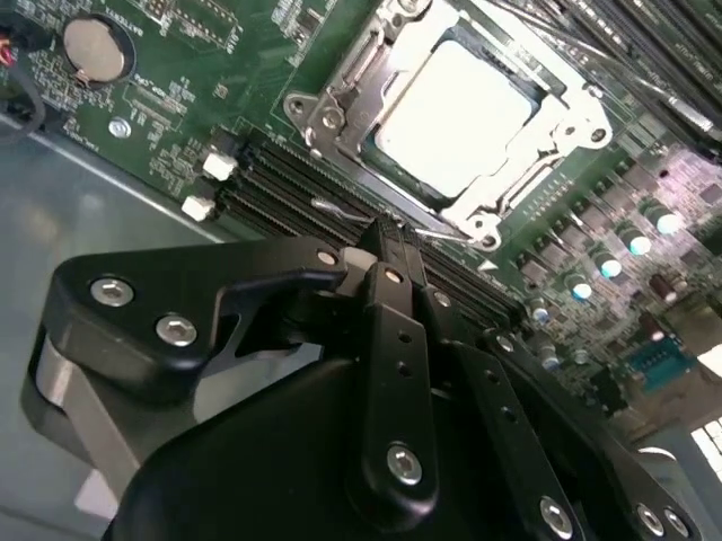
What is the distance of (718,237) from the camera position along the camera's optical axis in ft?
0.588

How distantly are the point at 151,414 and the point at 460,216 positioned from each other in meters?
0.137

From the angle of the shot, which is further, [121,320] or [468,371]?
[468,371]

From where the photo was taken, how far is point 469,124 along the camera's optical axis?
15.4cm

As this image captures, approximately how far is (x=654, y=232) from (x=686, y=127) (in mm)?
43

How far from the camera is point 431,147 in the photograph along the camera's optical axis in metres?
0.159

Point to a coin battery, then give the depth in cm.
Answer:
(94, 52), 14.9 cm

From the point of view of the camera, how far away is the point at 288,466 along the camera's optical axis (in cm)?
6.2

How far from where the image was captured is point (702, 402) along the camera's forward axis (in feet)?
0.635

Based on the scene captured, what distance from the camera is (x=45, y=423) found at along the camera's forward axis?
77 millimetres

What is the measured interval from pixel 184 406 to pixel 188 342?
11 millimetres

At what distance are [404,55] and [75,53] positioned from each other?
0.365 ft

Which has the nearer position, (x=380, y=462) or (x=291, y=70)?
(x=380, y=462)

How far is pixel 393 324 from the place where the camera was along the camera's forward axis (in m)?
0.094

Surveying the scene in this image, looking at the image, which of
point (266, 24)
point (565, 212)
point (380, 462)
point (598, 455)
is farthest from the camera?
point (565, 212)

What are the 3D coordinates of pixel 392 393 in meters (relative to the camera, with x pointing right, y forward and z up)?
(0.006, 0.074, -0.021)

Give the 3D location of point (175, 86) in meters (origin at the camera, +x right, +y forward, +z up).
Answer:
(-0.066, 0.160, 0.066)

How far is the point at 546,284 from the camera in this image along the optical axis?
0.652 ft

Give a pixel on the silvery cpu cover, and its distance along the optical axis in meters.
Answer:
(328, 120), 0.159 meters

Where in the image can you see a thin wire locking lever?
(335,211)
